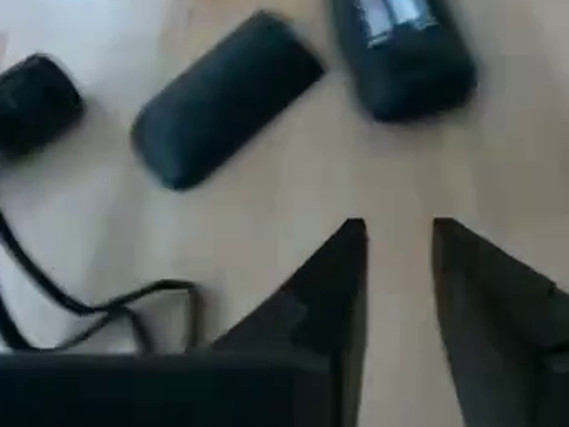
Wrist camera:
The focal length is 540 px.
[request] if the hand moves 0.055 m straight ahead, does it still fall short of the black remote near (380, 0)
Format: JSON
[reply] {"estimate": true}
[request] Within 0.02 m, is the end effector aimed at the black remote near (380, 0)? Format: JSON
[reply] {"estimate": false}
